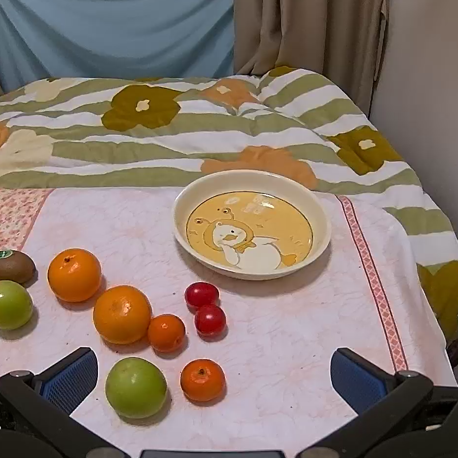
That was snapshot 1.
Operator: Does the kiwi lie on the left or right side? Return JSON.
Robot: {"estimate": "left"}
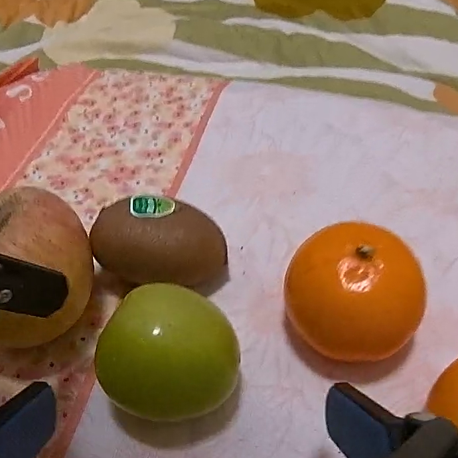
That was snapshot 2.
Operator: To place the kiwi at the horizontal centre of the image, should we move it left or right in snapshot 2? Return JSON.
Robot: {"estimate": "right"}
